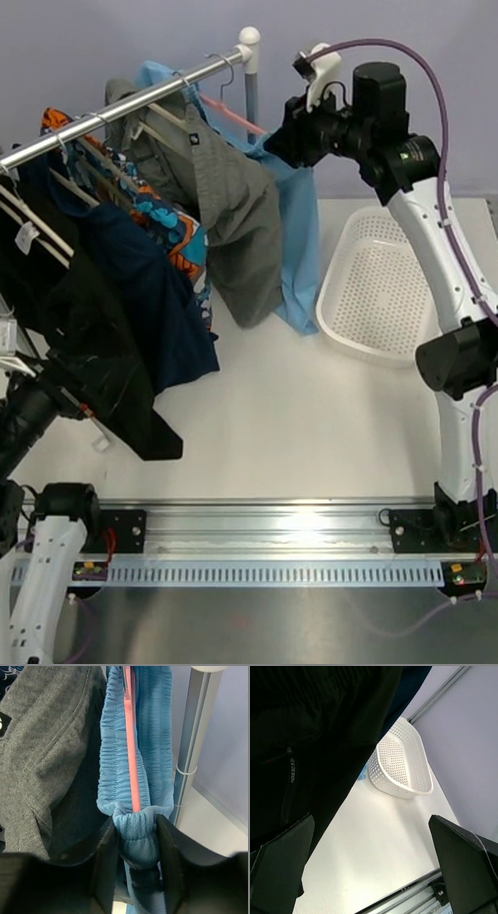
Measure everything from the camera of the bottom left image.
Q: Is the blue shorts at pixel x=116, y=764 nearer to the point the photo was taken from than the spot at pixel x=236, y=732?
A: Yes.
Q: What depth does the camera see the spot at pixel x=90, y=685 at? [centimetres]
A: 18.8 centimetres.
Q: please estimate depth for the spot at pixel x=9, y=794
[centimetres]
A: 16.4 centimetres.
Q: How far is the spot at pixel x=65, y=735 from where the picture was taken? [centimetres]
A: 17.0 centimetres.
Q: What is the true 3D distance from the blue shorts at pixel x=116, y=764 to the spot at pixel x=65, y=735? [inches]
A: 2.2 inches.
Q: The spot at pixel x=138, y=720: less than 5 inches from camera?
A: No.
